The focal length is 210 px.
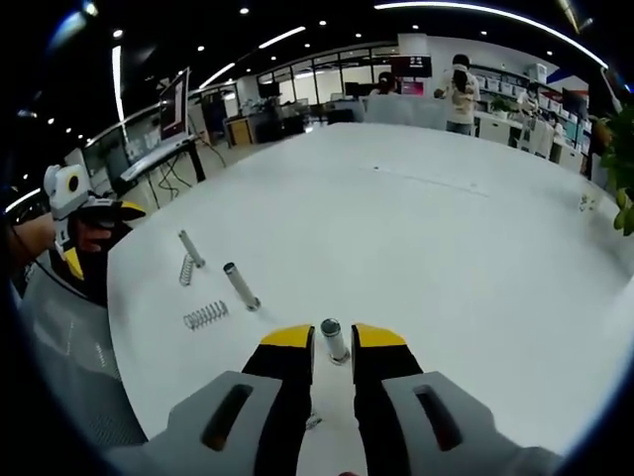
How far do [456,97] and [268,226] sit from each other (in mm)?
2271

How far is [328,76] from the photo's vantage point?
461.1cm

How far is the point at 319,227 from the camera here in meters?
0.29

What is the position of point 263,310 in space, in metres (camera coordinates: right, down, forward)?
(-0.062, 0.075, 0.191)

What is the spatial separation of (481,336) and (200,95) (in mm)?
6790

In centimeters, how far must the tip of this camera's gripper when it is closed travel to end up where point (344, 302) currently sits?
6.4

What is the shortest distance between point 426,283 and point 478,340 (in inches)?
3.21

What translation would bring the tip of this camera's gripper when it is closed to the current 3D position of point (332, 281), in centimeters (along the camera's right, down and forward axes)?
(0.2, -1.4, 8.6)

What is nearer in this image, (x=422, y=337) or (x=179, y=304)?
(x=422, y=337)

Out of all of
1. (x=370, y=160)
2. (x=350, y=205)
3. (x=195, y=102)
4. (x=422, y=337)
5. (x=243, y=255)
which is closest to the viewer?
(x=422, y=337)

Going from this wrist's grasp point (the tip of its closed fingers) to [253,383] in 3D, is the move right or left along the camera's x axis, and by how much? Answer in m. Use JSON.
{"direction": "left", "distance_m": 0.027}

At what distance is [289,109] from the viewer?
4.76m

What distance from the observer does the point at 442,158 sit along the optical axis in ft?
1.54

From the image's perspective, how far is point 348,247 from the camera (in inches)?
9.79

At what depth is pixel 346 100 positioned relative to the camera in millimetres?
4254

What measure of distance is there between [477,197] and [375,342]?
348 mm

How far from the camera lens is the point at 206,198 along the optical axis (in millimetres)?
451

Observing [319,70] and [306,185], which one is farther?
[319,70]

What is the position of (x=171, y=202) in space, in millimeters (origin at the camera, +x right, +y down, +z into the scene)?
(-457, -95, 494)

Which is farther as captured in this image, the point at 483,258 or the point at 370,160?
the point at 370,160

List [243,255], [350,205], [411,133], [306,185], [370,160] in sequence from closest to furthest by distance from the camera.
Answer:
[243,255] < [350,205] < [306,185] < [370,160] < [411,133]

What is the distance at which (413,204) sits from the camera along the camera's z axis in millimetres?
303

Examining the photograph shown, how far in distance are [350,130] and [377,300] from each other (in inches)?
33.26

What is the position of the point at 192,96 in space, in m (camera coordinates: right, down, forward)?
(-3.766, -3.890, 4.049)

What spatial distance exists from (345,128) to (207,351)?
974 millimetres

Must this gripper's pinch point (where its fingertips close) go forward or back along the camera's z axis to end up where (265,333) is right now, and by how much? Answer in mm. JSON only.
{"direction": "forward", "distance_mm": 45}

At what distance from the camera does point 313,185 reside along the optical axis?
0.40 metres
